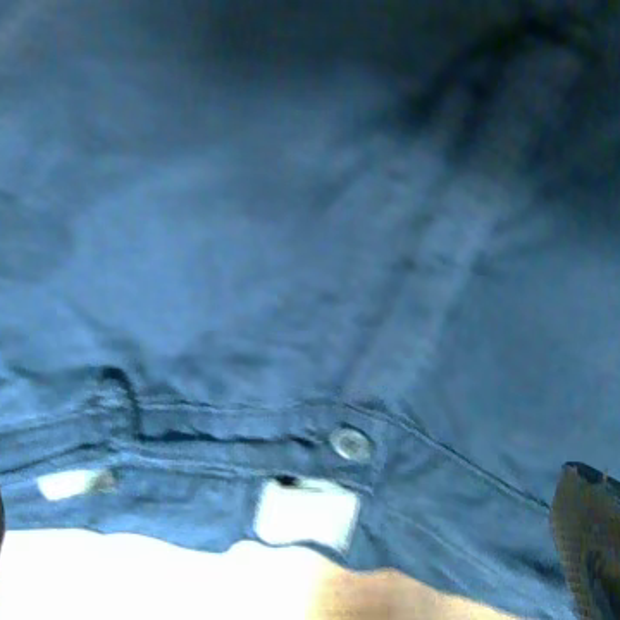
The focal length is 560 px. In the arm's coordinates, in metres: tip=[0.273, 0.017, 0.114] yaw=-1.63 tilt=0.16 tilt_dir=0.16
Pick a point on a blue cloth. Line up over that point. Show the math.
Blue cloth: at (157, 238)
Spot straight below the gripper: (285, 311)
Gap right in the picture ~ -0.048 m
Gap up in the picture ~ 0.028 m
Picture right, in the arm's axes = (cos(yaw), sin(yaw)) = (cos(-1.63), sin(-1.63)) = (-0.059, -0.998)
Picture up, in the arm's axes = (-sin(yaw), cos(yaw)) = (0.998, -0.059)
Move = gap right * picture right + gap up * picture up = -0.048 * (-0.059, -0.998) + 0.028 * (0.998, -0.059) = (0.031, 0.046) m
Goal = tip + move = (0.273, 0.017) + (0.031, 0.046) = (0.304, 0.063) m
Distance to move = sqrt(0.031**2 + 0.046**2) = 0.055 m
Lined up before the move (within 0.02 m)? 0.055 >= 0.02, so no
